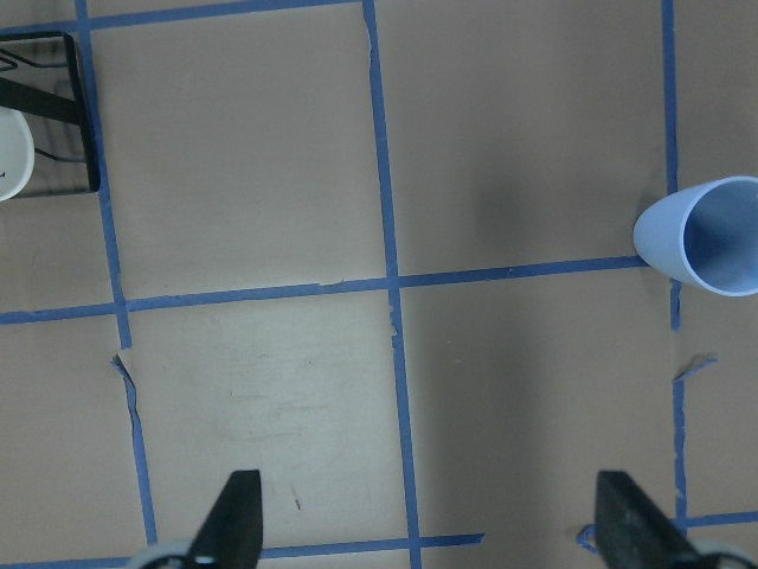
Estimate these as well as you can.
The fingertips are 31.7 cm off the table.
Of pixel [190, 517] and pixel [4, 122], pixel [190, 517] is lower.
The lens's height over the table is 47.1 cm.
